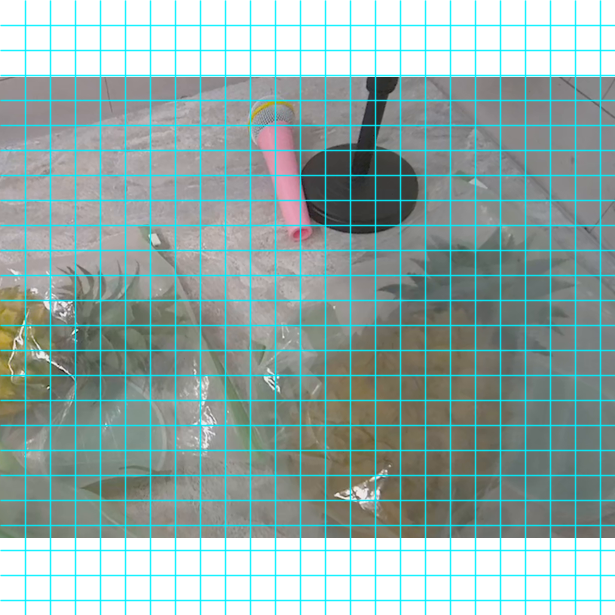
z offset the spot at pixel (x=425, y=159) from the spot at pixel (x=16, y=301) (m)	0.285
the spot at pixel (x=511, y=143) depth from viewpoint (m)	0.629
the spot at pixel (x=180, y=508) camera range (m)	0.374
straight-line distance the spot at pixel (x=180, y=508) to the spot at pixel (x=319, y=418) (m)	0.136
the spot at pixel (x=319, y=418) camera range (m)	0.323
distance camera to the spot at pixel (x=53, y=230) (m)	0.515
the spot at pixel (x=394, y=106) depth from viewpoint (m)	0.681
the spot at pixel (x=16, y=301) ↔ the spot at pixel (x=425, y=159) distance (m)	0.463
